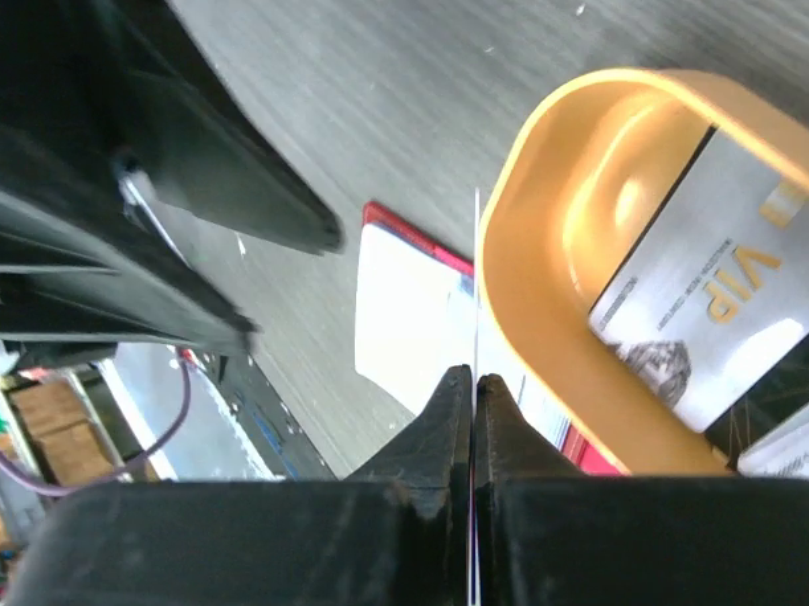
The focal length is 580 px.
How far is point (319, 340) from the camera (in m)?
0.389
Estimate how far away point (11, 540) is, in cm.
309.0
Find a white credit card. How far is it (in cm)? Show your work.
Location: (748, 261)
Edges: (645, 234), (795, 345)
Size in the image = sqrt((795 - 645)**2 + (345 - 234)**2) = 187 px
Actual size ~ 5.3 cm
Distance from the camera = focal length * actual size / size in the image = 580 * 5.3 / 187 = 16.4 cm
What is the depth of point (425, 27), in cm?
23.5
